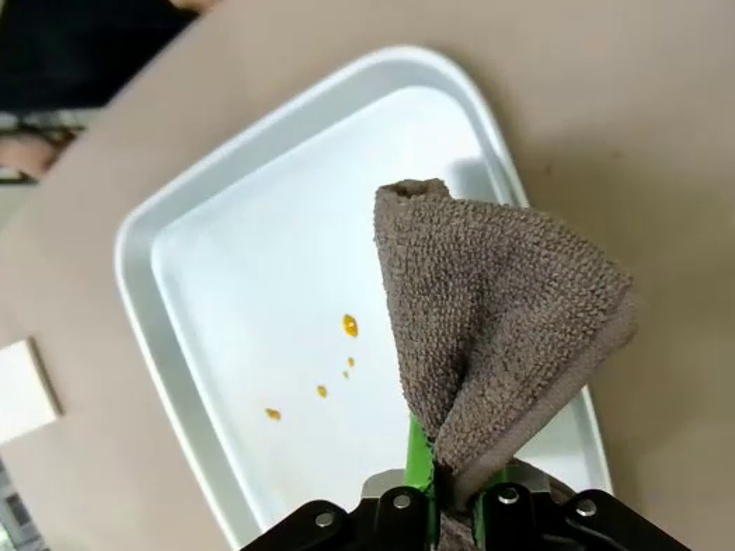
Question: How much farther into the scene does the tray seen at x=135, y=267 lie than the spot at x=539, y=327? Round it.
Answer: 0.25 meters

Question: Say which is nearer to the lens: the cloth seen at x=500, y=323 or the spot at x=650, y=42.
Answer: the cloth seen at x=500, y=323

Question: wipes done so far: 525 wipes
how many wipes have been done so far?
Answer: 525 wipes

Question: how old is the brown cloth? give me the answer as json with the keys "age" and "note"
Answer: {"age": null, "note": "can't tell the cloth's age from a photo"}

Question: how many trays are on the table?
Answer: there is one tray on the table.

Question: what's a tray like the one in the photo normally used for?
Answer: it's normally used for carrying or holding food and dishes.

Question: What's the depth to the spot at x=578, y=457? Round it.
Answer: 0.24 meters

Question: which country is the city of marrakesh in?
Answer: morocco

